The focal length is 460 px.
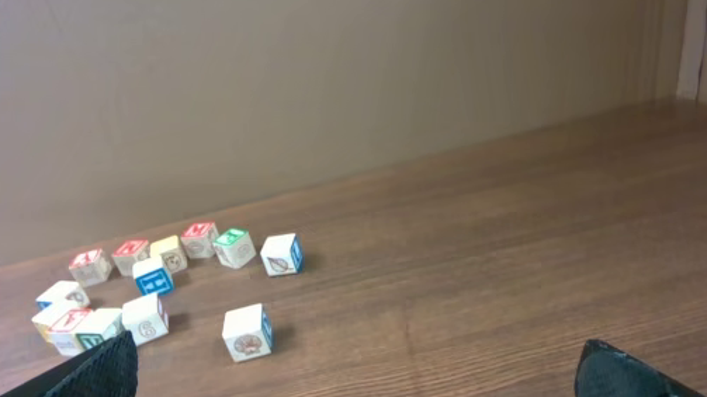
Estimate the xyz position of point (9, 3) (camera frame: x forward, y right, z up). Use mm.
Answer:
(493, -375, 213)

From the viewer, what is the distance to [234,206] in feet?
2.06

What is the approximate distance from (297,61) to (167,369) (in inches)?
14.65

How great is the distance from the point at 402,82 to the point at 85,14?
379mm

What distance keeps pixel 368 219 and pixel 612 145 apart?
31.3 centimetres

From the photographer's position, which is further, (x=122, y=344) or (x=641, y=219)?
(x=641, y=219)

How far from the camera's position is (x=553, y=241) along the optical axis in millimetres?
411

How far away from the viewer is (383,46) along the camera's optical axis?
1.865ft

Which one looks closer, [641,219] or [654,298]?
[654,298]

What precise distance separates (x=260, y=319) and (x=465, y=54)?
1.392 ft

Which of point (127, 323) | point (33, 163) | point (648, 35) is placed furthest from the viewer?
point (648, 35)

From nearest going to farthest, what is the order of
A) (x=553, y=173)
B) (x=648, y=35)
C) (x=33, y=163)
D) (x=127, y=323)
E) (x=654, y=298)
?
(x=654, y=298) → (x=127, y=323) → (x=553, y=173) → (x=33, y=163) → (x=648, y=35)

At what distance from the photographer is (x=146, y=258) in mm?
504

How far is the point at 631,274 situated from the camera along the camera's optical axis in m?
0.35

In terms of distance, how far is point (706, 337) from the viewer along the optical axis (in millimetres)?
289

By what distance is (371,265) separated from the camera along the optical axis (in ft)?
1.43

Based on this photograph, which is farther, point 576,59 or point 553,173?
point 576,59

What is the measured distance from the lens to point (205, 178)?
2.005 ft

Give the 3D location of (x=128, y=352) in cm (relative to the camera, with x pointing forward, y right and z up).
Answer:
(9.3, -4.6, -3.2)

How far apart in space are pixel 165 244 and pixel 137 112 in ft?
0.58

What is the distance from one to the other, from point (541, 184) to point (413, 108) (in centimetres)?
19.6

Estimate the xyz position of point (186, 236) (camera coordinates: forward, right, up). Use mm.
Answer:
(516, -188, -43)

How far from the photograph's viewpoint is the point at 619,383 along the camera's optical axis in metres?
0.08
